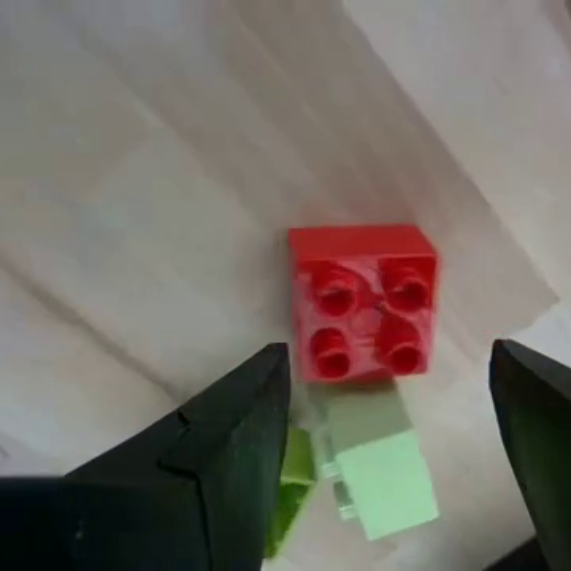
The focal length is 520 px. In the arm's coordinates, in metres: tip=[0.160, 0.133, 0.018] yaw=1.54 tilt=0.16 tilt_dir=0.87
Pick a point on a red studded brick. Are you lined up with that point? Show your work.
Red studded brick: at (367, 302)
Going straight down, the gripper lands at: (397, 356)
Error right in the picture ≈ -0.005 m
Error up in the picture ≈ 0.011 m
Picture right, in the arm's axes = (cos(yaw), sin(yaw)) = (cos(1.54), sin(1.54)) = (0.031, 1.000)
Picture up, in the arm's axes = (-sin(yaw), cos(yaw)) = (-1.000, 0.031)
Move = error right × picture right + error up × picture up = -0.005 × (0.031, 1.000) + 0.011 × (-1.000, 0.031) = (-0.011, -0.005) m
Target = tip + move = (0.160, 0.133) + (-0.011, -0.005) = (0.149, 0.128) m
Length of the move = √((-0.011)² + (-0.005)²) = 0.012 m
Lined up (within 0.02 m)? 0.012 < 0.02, so yes
